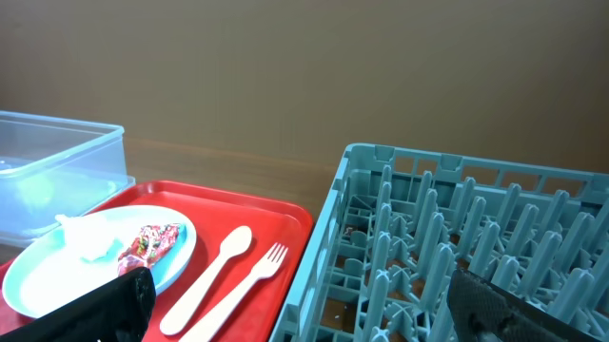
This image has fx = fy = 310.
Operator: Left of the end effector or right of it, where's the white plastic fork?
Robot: Left.
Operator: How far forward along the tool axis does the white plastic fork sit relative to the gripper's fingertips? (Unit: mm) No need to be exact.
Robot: 122 mm.
